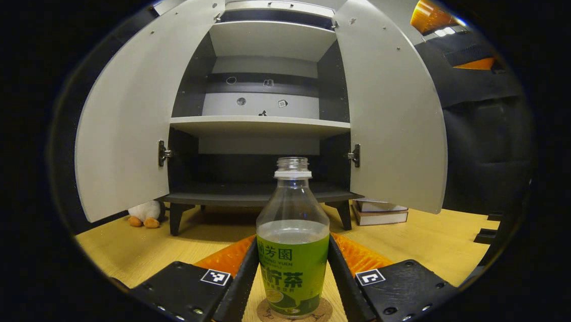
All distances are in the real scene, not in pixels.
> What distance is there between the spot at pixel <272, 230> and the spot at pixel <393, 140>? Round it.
Estimated: 28 cm.
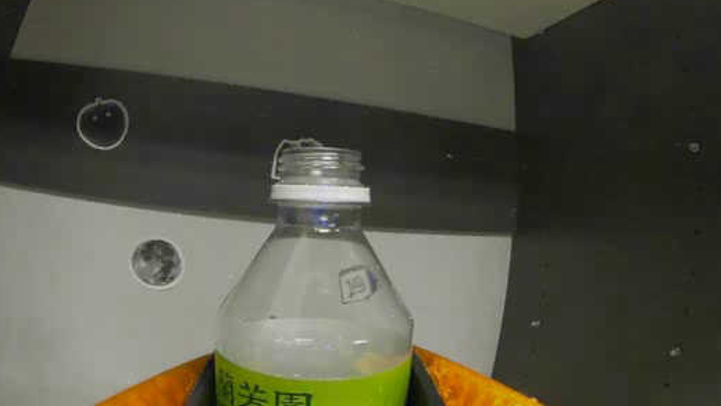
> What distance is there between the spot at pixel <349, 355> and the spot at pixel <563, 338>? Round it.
Estimated: 30 cm.
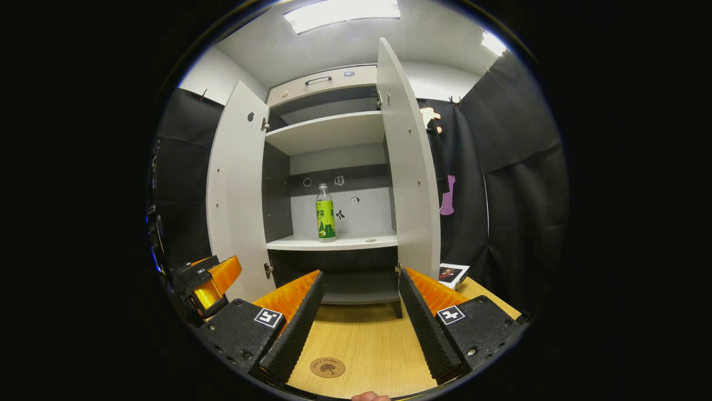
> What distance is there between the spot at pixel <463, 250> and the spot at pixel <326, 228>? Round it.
Estimated: 103 cm.
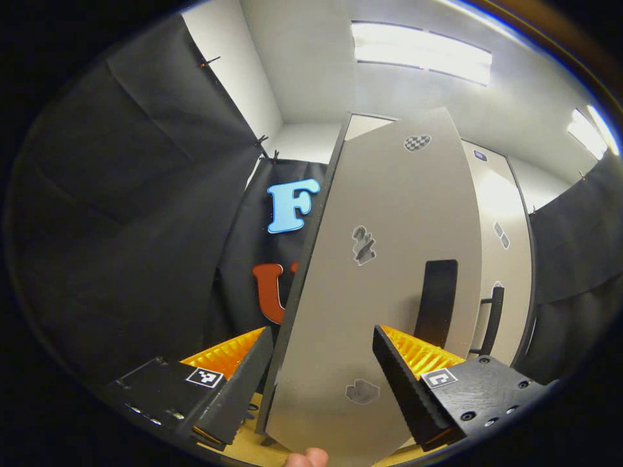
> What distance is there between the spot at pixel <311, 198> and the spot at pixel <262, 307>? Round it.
Estimated: 67 cm.
